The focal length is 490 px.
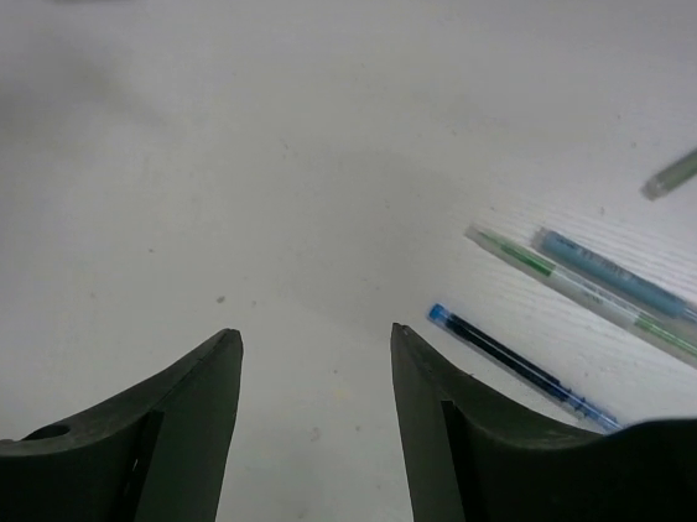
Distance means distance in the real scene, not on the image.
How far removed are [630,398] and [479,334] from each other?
82 mm

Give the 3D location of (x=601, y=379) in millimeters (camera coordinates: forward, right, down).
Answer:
(262, 135, 63)

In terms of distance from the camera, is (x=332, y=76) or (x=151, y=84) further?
(x=151, y=84)

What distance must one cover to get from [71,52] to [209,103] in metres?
0.158

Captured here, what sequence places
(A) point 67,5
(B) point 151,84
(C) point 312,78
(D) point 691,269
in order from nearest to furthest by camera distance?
(D) point 691,269 → (C) point 312,78 → (B) point 151,84 → (A) point 67,5

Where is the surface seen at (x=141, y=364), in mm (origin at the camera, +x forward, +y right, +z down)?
(328, -142, 71)

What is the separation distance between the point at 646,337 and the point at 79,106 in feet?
1.439

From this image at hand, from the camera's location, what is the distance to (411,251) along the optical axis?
11.93 inches

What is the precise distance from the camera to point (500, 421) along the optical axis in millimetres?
77

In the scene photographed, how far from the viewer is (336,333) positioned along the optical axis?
11.88 inches

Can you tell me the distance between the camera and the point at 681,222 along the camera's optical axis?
271mm

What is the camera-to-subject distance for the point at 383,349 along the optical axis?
29.3 centimetres

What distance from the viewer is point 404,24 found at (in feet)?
1.128

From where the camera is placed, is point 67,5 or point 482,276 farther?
point 67,5

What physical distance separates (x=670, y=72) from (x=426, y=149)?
0.146 metres

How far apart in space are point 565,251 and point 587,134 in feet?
0.252

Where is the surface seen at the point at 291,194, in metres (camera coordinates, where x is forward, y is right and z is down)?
(0.332, -0.039, -0.045)

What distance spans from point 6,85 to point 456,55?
0.390 m

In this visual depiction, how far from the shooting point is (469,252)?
29.4 cm

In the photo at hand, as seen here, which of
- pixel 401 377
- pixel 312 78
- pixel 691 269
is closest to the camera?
pixel 401 377

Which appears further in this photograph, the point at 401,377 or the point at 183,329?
the point at 183,329

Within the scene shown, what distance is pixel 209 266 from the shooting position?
0.334 m

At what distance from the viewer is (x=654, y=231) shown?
0.273 m
